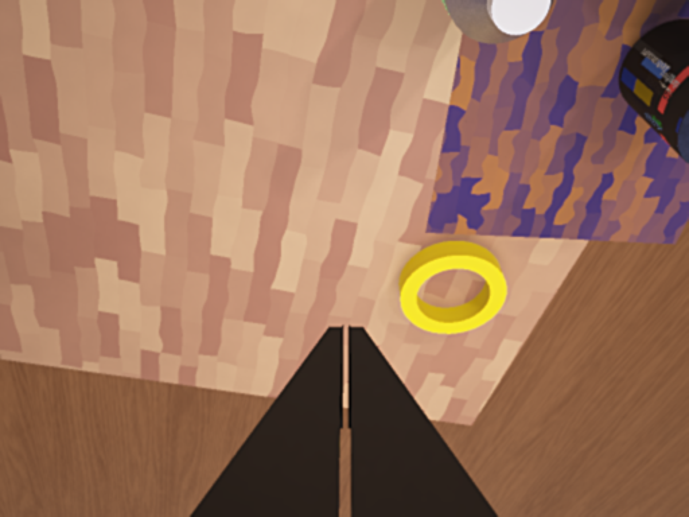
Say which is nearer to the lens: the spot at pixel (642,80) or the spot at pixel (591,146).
The spot at pixel (642,80), by the look of it.

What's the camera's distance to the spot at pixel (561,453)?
That's 2.21 m.

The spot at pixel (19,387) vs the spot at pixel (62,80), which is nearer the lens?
Going with the spot at pixel (62,80).

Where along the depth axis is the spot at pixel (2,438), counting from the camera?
Depth: 2.13 m.

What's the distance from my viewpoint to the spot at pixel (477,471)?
Around 2.29 m.

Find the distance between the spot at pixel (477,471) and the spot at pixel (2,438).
approx 1.88 m

